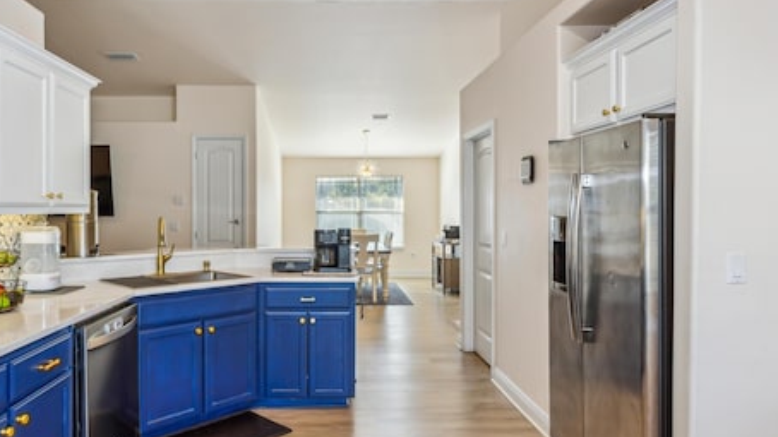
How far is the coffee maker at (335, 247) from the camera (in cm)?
375.8
